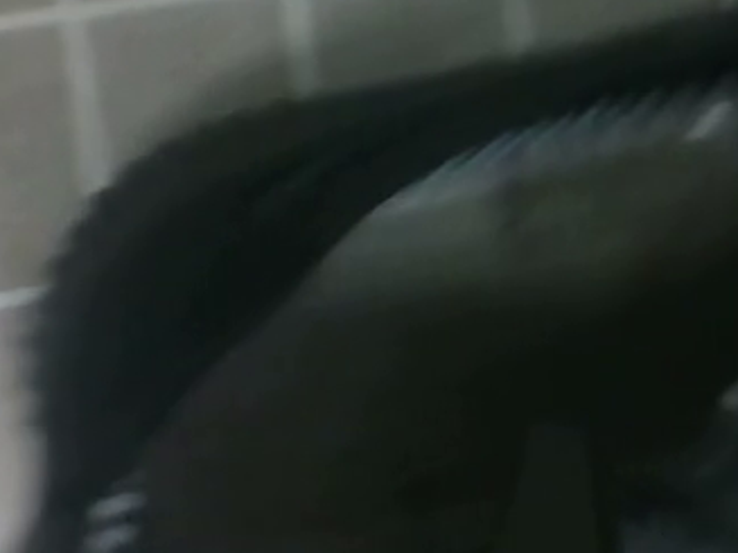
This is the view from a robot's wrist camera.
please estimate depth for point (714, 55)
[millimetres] 236 millimetres
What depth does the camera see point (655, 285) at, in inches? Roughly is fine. 9 inches
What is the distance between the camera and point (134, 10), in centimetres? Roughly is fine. 24 centimetres
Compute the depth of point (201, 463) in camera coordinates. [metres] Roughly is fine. 0.23 metres
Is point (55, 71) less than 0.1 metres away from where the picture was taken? no
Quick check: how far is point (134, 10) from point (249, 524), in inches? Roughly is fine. 4 inches
